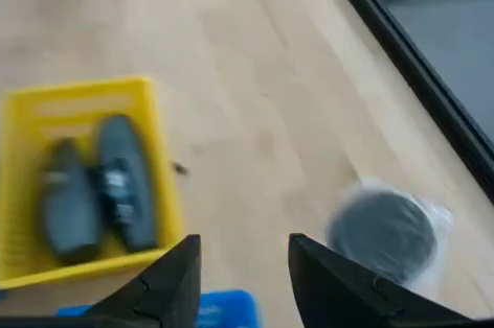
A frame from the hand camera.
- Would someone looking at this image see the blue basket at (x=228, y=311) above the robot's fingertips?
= no
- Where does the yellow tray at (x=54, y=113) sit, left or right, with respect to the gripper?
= left
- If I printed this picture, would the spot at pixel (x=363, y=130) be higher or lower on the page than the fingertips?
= higher
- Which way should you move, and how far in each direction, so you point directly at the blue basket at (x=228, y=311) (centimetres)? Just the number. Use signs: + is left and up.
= [+0, -8]
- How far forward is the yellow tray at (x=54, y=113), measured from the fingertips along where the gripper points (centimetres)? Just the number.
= 18
